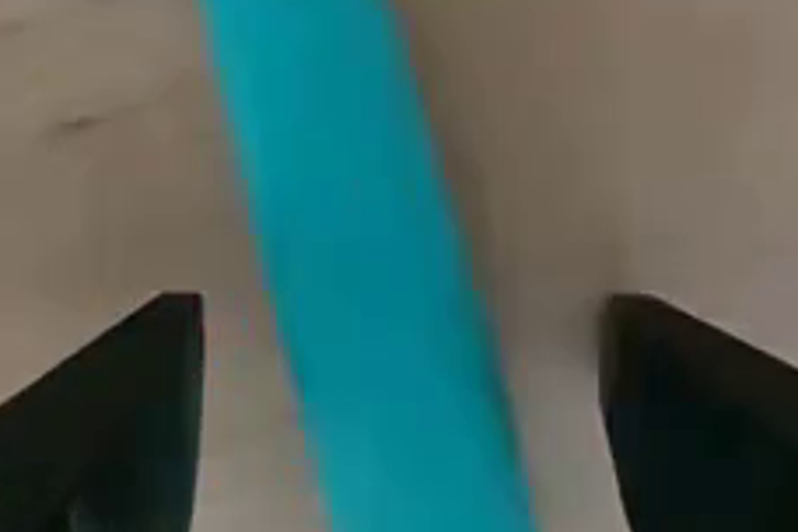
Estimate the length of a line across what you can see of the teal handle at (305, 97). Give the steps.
Actual span ≈ 1.6 cm
Edge pixels: (228, 118), (408, 71)
Apparent span = √((408 - 228)² + (118 - 71)²) = 186 px
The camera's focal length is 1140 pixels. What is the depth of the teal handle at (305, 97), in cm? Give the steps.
Distance from the camera = focal length · actual span / apparent span = 1140 · 1.6 / 186 = 9.8 cm
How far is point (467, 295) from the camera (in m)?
0.10
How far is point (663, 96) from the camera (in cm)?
10.7
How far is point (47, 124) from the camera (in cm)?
11.1
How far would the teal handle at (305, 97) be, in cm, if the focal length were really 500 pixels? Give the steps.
Distance from the camera = focal length · actual span / apparent span = 500 · 1.6 / 186 = 4.3 cm
